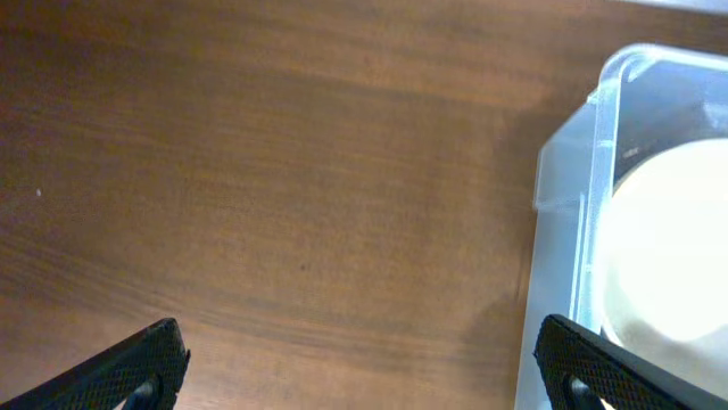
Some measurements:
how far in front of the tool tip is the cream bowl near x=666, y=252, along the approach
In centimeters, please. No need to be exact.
21 centimeters.
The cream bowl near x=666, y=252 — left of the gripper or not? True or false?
False
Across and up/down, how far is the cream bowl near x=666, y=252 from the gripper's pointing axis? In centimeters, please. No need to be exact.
27 centimeters to the right, then 11 centimeters down.
